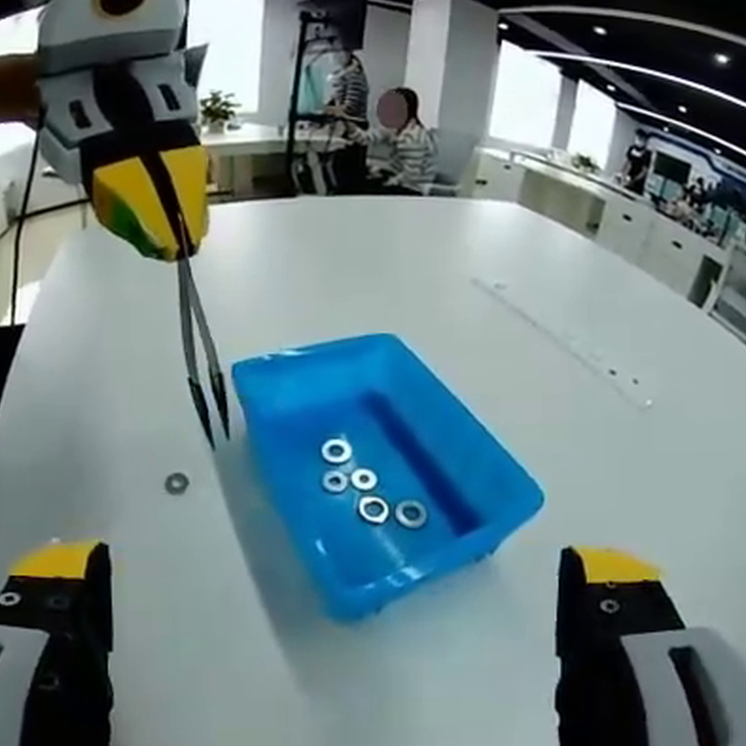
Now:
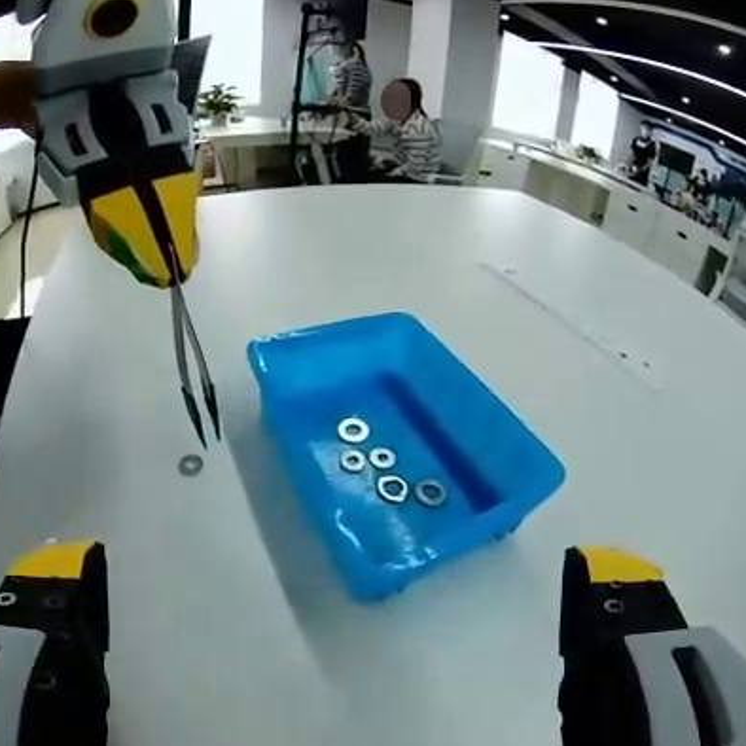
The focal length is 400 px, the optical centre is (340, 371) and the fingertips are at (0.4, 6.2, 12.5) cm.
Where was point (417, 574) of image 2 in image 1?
[395, 595]
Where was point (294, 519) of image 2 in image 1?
[276, 540]
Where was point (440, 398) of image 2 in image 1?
[423, 420]
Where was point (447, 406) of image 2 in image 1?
[430, 427]
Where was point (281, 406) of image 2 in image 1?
[264, 427]
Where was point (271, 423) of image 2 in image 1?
[255, 443]
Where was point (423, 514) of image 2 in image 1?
[403, 535]
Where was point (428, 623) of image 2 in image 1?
[409, 643]
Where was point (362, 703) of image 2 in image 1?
[343, 718]
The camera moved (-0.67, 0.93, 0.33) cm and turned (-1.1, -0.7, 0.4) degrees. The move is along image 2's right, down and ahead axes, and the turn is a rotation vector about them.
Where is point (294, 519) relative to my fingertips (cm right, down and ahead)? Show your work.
Same point in image 1: (276, 540)
Lens distortion: too large to triangulate
Estimated depth: about 21.0 cm
Right of the camera: about -2.6 cm
Down from the camera: about 8.2 cm
From the fingertips = (right, down, depth) - fingertips = (-2.6, 8.2, 21.0) - (0.4, 6.2, 12.5) = (-3.0, 2.0, 8.5) cm
Would closing now pinch that exact spot? no
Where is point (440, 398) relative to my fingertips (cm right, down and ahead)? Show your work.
Same point in image 1: (423, 420)
Lens distortion: small
With the camera's turn undone = (423, 420) rotated by (1.1, 0.7, -0.4) degrees = (428, 412)
Shift in y = 412 - 398 = 14 px
Pixels from centre = 412 - 371 = 41 px
Depth = (focal length * move down - pixels from centre * move ahead) / shift = (400 * 0.93 - 41 * 0.33) / 14 = (372 - 13.53) / 14 = 358.47 / 14 = 25.6 cm
Right of the camera = (x - centre x) * depth / focal length = (440 - 340) * 25.6 / 400 = 6.4 cm
Down from the camera = (y - centre y) * depth / focal length = (398 - 371) * 25.6 / 400 = 1.7 cm
From the fingertips = (right, down, depth) - fingertips = (6.4, 1.7, 25.6) - (0.4, 6.2, 12.5) = (6.0, -4.5, 13.1) cm
Would closing now pinch that exact spot? no
